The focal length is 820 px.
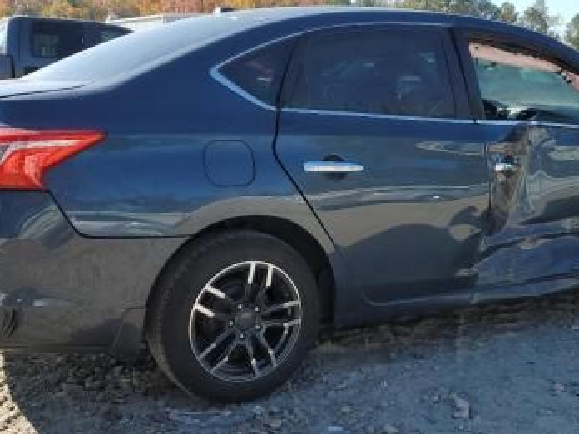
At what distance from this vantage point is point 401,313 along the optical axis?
3.85 meters

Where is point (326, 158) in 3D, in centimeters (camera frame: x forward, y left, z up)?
(353, -16, 25)

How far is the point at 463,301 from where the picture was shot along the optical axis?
3976 millimetres

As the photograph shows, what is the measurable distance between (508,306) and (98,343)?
2520mm

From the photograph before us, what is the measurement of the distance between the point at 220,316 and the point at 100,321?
486 mm

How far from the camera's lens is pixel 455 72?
399 centimetres

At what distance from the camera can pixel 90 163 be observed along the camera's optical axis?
10.2ft

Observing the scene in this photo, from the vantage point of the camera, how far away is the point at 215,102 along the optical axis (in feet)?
11.1

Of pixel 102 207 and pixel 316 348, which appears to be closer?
pixel 102 207

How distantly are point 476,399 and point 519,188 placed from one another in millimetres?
1115

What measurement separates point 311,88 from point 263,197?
58cm

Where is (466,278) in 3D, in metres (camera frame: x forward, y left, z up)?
(3.97, -0.86, -0.30)

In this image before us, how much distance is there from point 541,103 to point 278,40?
63.8 inches

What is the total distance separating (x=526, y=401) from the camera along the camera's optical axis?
3.55 m

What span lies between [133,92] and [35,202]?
1.91 ft

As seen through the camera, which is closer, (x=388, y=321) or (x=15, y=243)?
(x=15, y=243)

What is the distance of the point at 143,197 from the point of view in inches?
125

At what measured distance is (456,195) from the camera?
3860 mm

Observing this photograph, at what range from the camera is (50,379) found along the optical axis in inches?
149

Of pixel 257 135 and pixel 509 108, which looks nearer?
pixel 257 135

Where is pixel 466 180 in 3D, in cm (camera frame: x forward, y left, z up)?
(389, -84, 17)
